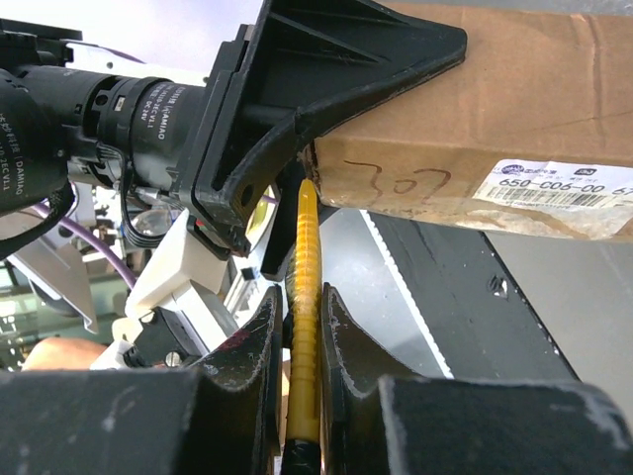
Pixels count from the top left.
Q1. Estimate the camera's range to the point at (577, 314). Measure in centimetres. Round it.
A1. about 30 centimetres

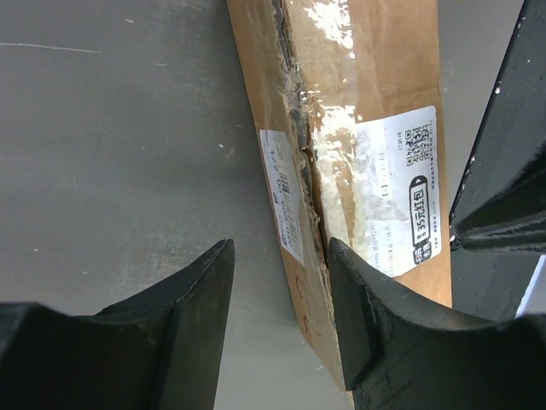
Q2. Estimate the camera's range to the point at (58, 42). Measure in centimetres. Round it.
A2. about 16 centimetres

